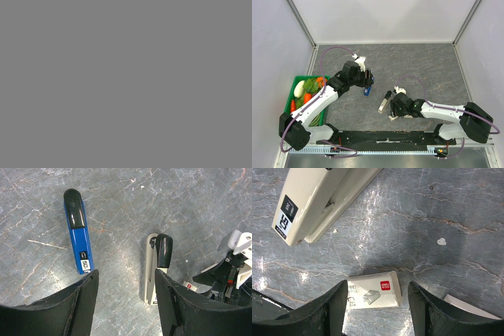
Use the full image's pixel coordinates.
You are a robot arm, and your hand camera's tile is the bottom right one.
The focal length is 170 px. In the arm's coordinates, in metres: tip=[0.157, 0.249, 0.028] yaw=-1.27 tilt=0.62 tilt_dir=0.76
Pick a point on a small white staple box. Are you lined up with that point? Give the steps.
Small white staple box: at (371, 295)
Where the gripper would land if lowered straight down: (378, 283)
Gap right in the picture ≈ -0.006 m
Gap up in the picture ≈ -0.013 m
Picture right, in the arm's axes = (cos(yaw), sin(yaw)) = (cos(-1.27), sin(-1.27)) = (0.296, -0.955)
Picture up, in the arm's axes = (-sin(yaw), cos(yaw)) = (0.955, 0.296)
Move = gap right × picture right + gap up × picture up = -0.006 × (0.296, -0.955) + (-0.013) × (0.955, 0.296) = (-0.014, 0.002) m
Goal = tip + move = (0.157, 0.249) + (-0.014, 0.002) = (0.143, 0.251) m
Distance to move = √((-0.014)² + 0.002²) = 0.014 m
Lined up (within 0.02 m)? 0.014 < 0.02, so yes
